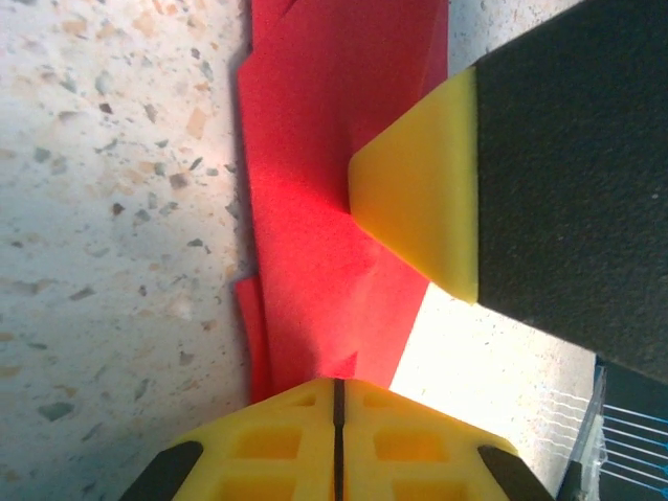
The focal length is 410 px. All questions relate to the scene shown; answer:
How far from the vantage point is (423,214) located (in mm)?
71

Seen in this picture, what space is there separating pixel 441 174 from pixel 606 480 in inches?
28.54

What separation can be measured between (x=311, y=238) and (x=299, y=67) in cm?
3.9

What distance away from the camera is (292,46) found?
0.088 meters

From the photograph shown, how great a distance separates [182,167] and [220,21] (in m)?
0.029

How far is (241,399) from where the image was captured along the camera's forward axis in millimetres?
88

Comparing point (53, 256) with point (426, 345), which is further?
point (426, 345)

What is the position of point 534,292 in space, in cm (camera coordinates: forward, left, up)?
(6.0, -3.0, -0.6)

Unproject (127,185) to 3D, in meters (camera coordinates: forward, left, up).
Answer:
(0.066, 0.034, 0.011)

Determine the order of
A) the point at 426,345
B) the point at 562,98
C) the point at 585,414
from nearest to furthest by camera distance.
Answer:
the point at 562,98, the point at 426,345, the point at 585,414

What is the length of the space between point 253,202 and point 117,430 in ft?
0.156

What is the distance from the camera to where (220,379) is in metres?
0.083

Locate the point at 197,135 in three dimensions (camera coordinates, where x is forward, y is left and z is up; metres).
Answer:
(0.075, 0.025, 0.021)

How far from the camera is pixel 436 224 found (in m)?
0.068

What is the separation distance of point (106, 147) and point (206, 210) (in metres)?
0.020

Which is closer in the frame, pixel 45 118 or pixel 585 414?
pixel 45 118

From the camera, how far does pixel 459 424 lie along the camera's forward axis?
0.226 ft

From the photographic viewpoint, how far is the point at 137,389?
0.070m

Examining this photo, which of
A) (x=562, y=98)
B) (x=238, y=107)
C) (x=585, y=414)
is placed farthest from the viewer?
(x=585, y=414)

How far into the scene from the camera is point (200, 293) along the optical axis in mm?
78

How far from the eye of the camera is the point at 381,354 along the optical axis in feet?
0.415

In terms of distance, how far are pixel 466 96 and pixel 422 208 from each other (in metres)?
0.019

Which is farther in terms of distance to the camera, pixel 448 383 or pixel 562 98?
pixel 448 383
